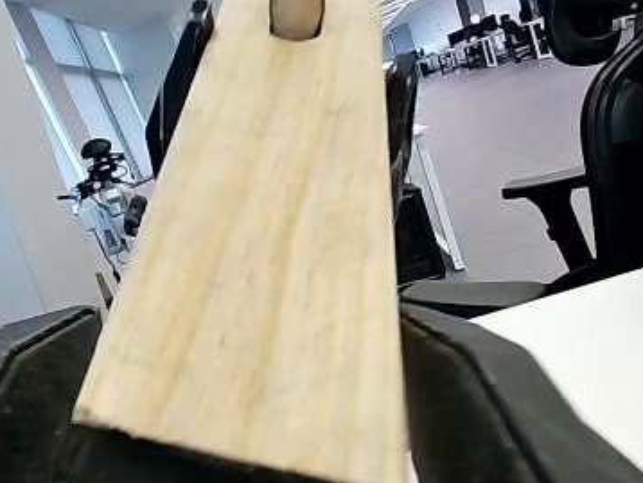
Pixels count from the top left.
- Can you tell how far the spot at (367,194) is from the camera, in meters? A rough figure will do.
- 0.10 meters
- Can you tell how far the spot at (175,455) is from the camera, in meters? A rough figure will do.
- 0.06 meters
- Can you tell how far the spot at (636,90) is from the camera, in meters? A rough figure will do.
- 0.82 meters
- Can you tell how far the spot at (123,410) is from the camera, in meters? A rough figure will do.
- 0.07 meters
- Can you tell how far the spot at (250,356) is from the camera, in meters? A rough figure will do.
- 0.08 meters
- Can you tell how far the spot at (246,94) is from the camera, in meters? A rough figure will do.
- 0.11 meters
